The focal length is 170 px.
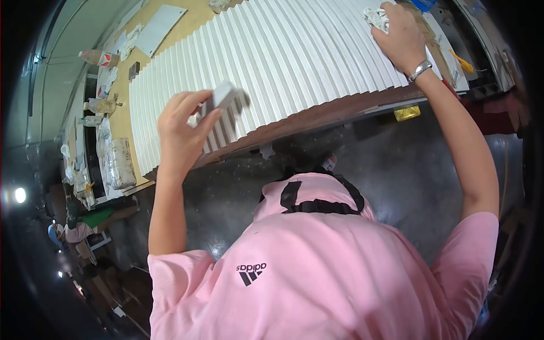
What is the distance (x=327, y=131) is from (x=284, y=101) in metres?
1.08

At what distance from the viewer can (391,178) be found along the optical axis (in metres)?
1.16

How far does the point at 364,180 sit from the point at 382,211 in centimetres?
33.1

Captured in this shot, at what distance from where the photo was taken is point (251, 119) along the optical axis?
270mm

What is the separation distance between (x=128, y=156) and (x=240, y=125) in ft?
2.18

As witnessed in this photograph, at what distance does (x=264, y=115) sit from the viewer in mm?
264

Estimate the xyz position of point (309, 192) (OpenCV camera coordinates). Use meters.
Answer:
(0.082, 0.058, 0.365)

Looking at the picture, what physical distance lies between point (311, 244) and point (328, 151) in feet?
3.77

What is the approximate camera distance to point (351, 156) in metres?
1.23

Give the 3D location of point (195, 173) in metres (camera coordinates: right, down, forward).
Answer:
(-0.701, 0.077, 1.520)

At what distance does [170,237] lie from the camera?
0.26m

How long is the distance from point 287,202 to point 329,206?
0.09 m

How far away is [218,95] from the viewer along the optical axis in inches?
9.14

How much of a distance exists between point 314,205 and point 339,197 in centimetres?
7.1

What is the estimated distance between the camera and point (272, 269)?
0.17m

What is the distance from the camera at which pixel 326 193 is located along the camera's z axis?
35.9 cm

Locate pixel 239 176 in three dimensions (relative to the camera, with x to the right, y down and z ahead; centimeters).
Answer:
(-26.6, 9.2, 144.4)

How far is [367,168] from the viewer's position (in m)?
1.21
